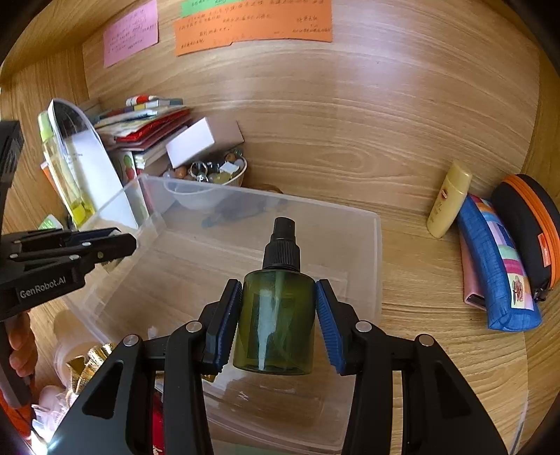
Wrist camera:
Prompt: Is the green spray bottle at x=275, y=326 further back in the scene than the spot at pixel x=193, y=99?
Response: no

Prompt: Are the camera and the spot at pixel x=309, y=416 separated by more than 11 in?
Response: no

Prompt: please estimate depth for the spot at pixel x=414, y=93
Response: 6.8 in

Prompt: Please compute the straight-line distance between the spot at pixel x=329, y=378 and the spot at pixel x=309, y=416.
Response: 1.3 in

